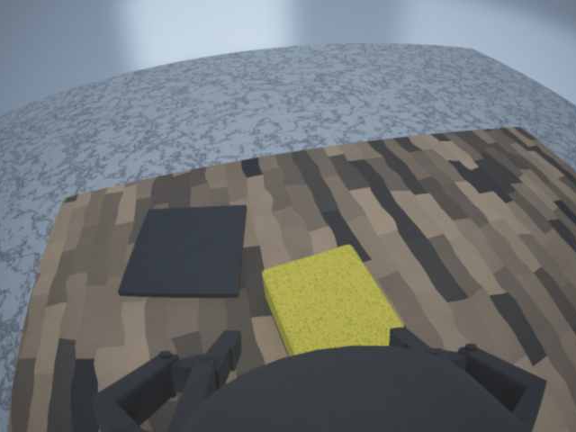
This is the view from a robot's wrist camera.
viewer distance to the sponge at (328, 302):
20.7 centimetres.
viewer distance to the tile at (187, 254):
28.4 centimetres.
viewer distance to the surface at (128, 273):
26.8 centimetres.
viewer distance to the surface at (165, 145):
222.9 centimetres.
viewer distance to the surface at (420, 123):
237.5 centimetres.
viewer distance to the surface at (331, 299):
20.9 centimetres.
